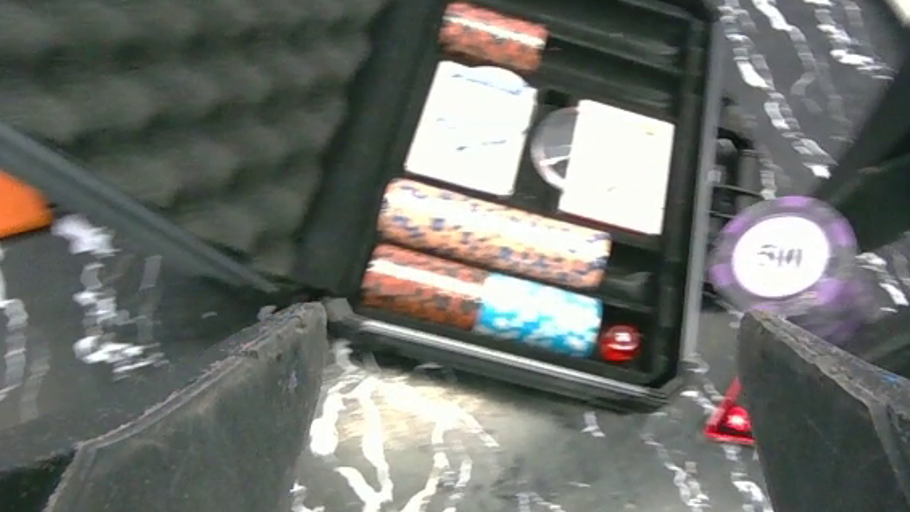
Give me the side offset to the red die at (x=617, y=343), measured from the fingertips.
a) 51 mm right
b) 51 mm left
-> a
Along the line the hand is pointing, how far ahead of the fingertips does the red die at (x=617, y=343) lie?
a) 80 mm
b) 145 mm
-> b
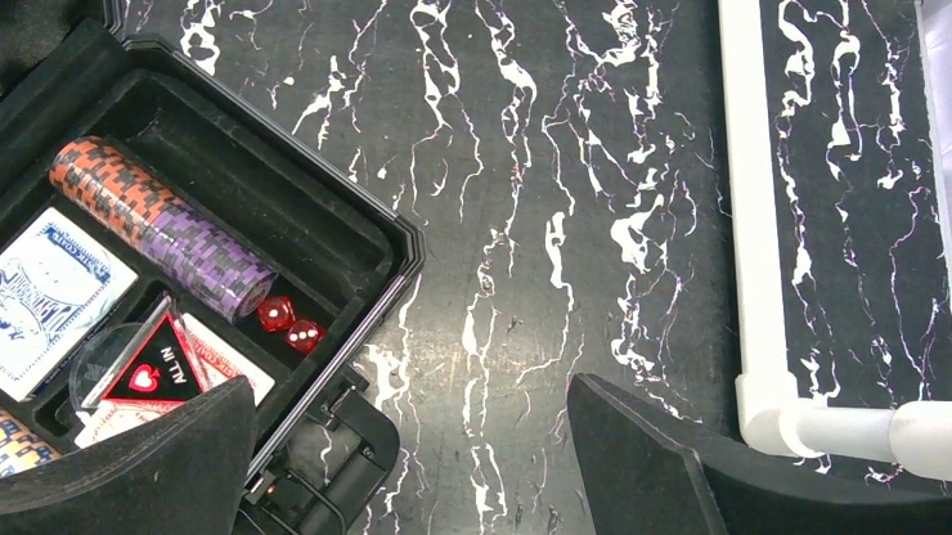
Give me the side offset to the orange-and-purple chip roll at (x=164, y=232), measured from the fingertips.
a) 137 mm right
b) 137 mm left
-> b
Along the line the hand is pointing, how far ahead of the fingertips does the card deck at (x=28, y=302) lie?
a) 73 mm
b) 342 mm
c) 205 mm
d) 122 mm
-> d
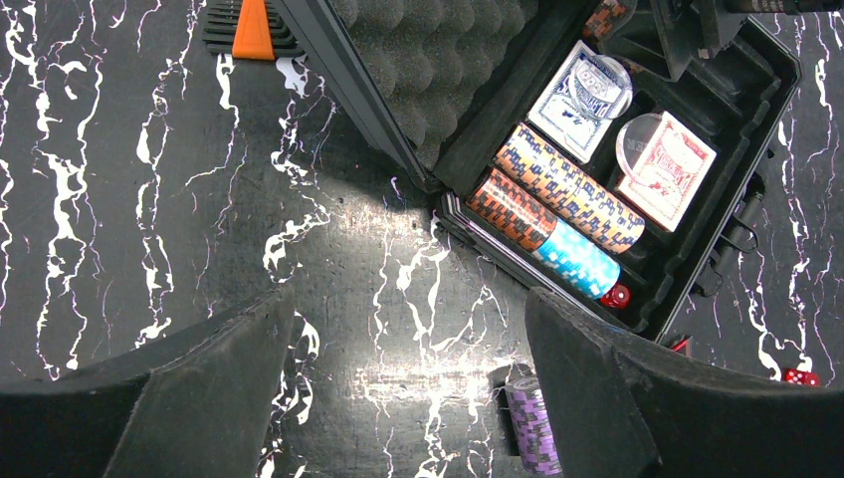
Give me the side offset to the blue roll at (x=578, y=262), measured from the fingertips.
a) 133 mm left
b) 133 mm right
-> b
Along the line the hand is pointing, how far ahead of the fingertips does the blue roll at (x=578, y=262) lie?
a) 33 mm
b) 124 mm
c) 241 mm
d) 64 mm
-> b
